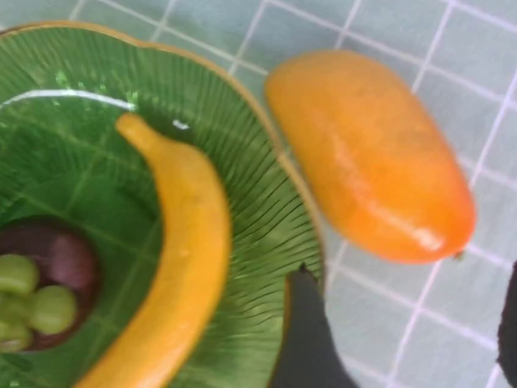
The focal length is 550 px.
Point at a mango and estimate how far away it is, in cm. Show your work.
Pixel: (368, 156)
Endpoints: (322, 51), (429, 262)
Size in pixels = √((429 - 322)² + (262 - 51)²) = 237 px
Actual size ≈ 11.4 cm
Distance = focal length × actual size / size in pixels = 550 × 11.4 / 237 = 26.5 cm
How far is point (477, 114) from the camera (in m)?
0.306
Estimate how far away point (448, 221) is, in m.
0.252
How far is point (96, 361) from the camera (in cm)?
29.3
